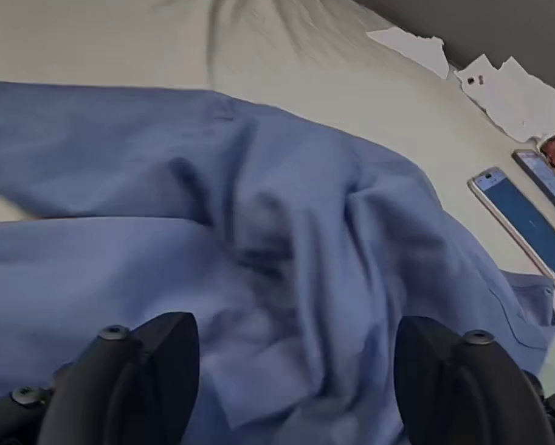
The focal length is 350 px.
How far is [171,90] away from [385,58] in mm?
379

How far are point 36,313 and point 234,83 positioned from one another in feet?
0.879

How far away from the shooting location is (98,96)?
0.244 meters

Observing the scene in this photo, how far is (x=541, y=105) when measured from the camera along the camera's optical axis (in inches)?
18.02

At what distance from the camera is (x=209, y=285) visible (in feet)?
0.599

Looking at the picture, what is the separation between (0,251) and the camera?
0.155 metres

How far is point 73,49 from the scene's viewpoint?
284 mm

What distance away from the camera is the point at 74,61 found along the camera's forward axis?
0.892ft

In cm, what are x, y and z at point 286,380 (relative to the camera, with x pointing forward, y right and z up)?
(16.2, 0.3, -7.8)

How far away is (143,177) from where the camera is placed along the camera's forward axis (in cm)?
20.2

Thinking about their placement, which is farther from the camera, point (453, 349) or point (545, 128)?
point (545, 128)

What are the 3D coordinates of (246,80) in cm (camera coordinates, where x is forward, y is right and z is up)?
(33.2, -3.3, 14.4)

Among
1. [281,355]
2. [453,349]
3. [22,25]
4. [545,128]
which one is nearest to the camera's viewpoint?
[453,349]

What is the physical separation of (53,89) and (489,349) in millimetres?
322

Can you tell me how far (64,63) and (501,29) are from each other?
69.0 cm

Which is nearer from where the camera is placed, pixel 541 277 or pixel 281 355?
pixel 281 355

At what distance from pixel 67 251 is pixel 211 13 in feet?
1.315

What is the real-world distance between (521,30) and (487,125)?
0.220 metres

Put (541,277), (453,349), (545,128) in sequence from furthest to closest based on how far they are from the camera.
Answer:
(545,128)
(541,277)
(453,349)

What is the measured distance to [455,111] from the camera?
17.61 inches

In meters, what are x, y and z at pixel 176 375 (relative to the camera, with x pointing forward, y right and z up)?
(0.095, -0.030, -0.046)

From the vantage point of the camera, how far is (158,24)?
0.363m
